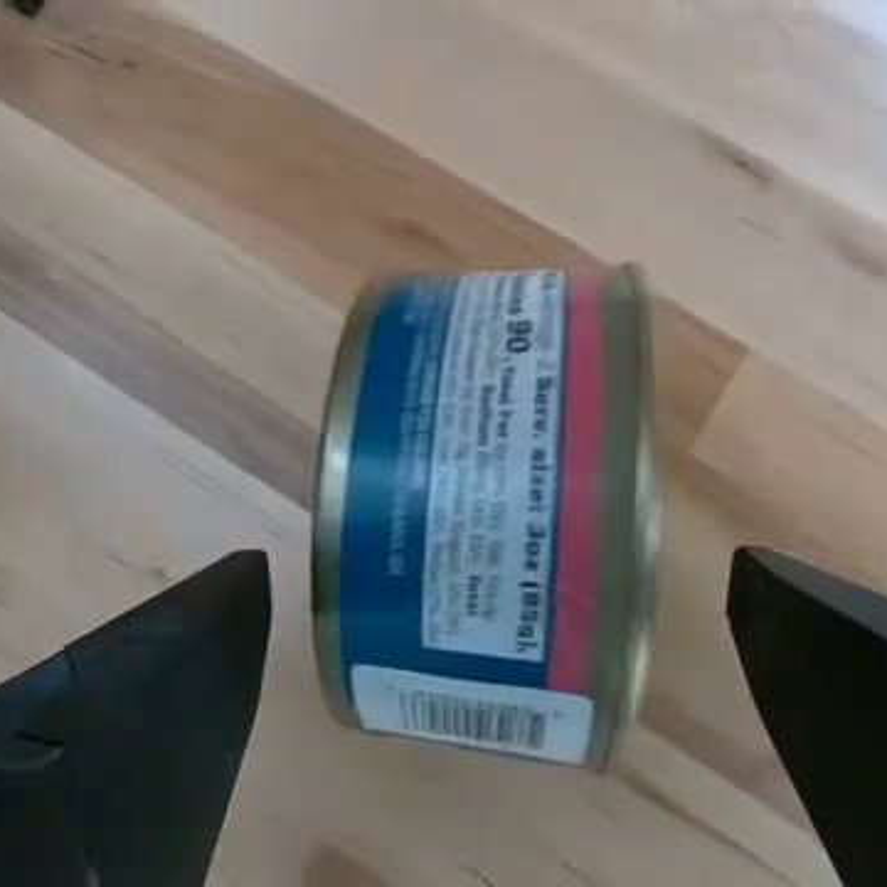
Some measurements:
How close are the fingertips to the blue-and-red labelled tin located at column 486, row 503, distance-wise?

Distance from the claw tips to the blue-and-red labelled tin located at column 486, row 503 is estimated at 13 millimeters.

